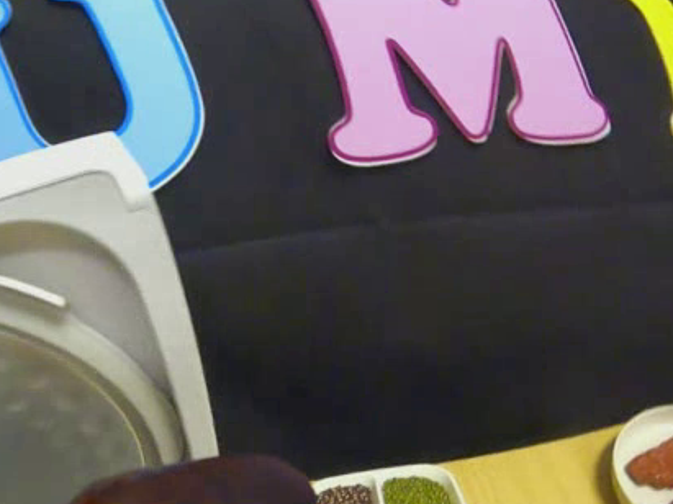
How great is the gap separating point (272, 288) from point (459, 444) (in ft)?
1.14

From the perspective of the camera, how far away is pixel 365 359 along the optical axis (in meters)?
0.58

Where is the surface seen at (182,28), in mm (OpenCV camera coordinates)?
(-119, -249, 461)

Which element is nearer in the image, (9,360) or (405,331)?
(9,360)

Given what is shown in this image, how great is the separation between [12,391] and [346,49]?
471mm

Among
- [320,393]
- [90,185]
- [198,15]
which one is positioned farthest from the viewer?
[320,393]

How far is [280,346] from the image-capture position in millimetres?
560

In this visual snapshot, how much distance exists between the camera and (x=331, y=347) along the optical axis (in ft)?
1.88

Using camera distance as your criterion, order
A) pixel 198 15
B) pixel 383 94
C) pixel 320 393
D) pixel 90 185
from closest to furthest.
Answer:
pixel 90 185
pixel 198 15
pixel 383 94
pixel 320 393

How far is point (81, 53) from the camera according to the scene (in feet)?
1.48

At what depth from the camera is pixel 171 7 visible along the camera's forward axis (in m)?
0.45

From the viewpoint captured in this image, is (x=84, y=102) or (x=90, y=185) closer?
(x=90, y=185)

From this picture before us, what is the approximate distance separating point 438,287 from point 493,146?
18.7cm

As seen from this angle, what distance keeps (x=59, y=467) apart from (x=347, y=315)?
1.376 ft

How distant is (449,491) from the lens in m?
0.48

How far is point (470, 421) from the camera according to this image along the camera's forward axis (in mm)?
639

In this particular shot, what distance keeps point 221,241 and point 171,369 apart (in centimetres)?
36.6

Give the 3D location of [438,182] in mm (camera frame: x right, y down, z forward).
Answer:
(114, -84, 554)

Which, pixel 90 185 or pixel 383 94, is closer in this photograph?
pixel 90 185

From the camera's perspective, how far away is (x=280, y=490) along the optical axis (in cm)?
6.6

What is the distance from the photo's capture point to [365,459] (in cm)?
62.5

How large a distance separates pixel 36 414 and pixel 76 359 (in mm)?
32

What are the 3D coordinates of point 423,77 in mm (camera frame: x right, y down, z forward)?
(111, -202, 526)
